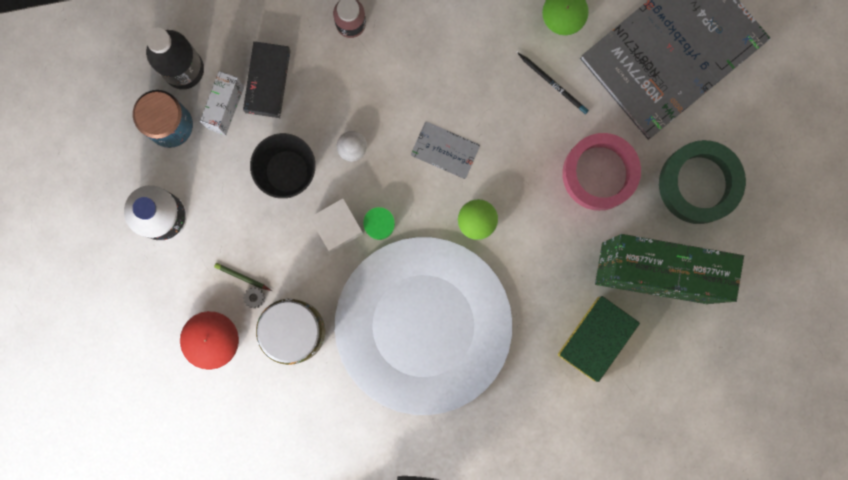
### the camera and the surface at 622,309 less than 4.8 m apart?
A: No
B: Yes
B

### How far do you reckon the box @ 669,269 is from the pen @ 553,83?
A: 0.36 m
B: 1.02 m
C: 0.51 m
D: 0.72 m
A

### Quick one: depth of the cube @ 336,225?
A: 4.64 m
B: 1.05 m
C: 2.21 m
C

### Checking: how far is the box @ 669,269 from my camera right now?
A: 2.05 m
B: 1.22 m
A

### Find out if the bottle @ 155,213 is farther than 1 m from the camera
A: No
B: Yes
B

